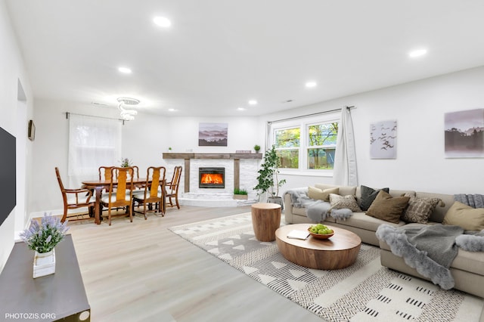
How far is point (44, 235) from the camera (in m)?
1.534
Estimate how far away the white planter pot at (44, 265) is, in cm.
144.1
